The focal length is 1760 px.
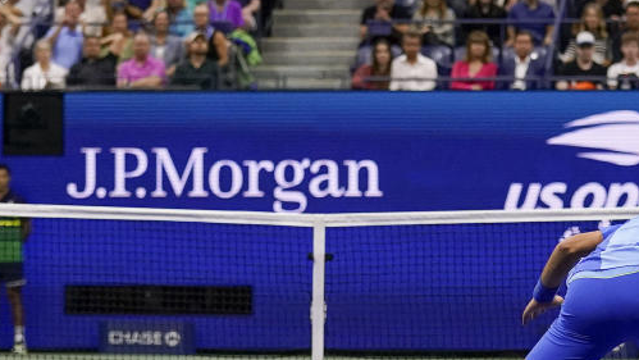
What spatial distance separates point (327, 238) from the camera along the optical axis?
16.4 metres

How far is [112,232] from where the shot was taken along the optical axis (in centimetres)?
1707

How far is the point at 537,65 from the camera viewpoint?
17.2m

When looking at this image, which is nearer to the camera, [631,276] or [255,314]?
[631,276]

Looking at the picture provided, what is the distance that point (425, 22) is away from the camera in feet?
58.5

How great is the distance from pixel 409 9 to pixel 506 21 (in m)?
1.70

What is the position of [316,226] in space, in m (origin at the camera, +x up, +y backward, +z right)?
(-0.34, -13.14, -0.02)

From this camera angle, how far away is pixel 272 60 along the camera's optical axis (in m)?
19.9

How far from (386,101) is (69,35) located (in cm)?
402

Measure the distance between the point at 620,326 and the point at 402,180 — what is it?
8.94 metres

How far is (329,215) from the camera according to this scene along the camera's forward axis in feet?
43.3

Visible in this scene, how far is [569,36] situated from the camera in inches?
688

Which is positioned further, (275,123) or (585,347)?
(275,123)

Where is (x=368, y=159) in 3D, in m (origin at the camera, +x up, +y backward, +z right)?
(0.19, -16.66, 0.46)

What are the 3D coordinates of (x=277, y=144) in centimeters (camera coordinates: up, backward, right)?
(34, -1678, -40)

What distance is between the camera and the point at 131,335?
55.4 feet

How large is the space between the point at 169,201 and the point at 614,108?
4323 millimetres

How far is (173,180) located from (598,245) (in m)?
9.25

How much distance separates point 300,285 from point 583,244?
8.69 meters

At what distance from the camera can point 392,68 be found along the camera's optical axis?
17.5 meters
